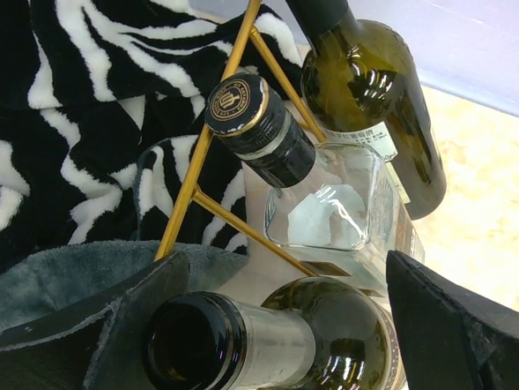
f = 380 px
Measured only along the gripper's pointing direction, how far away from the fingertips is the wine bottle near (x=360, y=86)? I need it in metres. 0.12 metres.
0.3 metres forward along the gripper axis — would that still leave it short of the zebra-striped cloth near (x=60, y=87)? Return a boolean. False
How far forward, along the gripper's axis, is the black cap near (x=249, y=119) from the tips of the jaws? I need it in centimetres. 3 centimetres.
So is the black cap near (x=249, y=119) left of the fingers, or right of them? Left.
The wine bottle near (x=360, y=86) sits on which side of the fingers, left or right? Right.
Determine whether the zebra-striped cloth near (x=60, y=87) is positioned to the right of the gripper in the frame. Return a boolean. False
